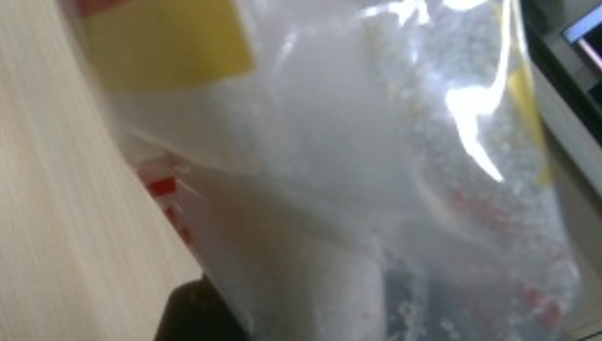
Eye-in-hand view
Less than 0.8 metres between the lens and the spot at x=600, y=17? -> no
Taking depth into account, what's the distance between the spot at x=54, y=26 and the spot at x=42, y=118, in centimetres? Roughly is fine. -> That's roughly 6 centimetres.
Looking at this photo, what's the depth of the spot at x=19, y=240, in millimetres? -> I'd say 170 millimetres.
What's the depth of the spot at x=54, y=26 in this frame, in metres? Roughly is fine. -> Around 0.24 metres.
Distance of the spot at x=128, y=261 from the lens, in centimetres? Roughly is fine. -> About 20 centimetres from the camera.
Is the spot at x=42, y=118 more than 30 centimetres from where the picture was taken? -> no
